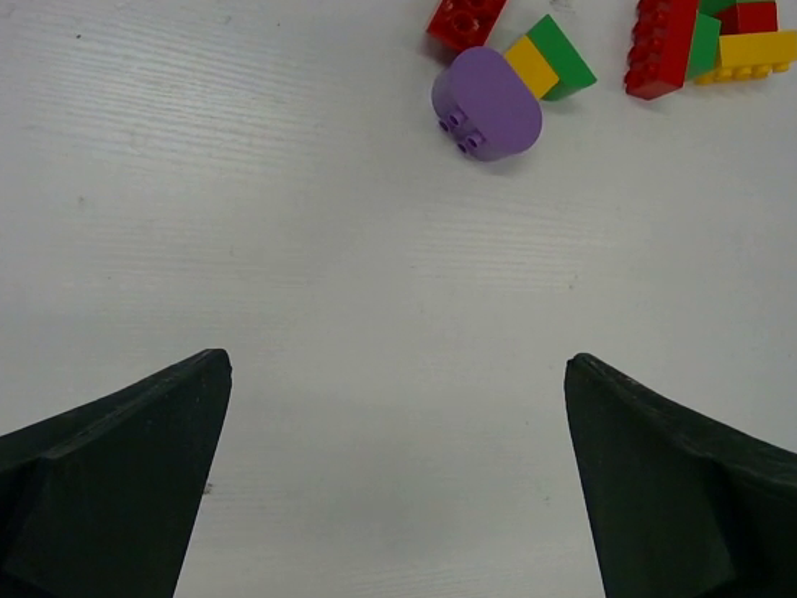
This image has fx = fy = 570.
### Can you tell me if the purple brick @ (487,110) is narrow enough for a gripper that opens to 0.03 m?
a. No
b. Yes
a.

### What 3D move in camera directions (left/right, up/down, forward/back) takes the yellow brick @ (523,56) to the position of the purple brick @ (487,110)?
a. right by 0.020 m, then up by 0.031 m, then back by 0.004 m
b. right by 0.020 m, then down by 0.031 m, then back by 0.004 m
c. left by 0.020 m, then down by 0.031 m, then back by 0.004 m
d. left by 0.020 m, then up by 0.031 m, then back by 0.004 m
c.

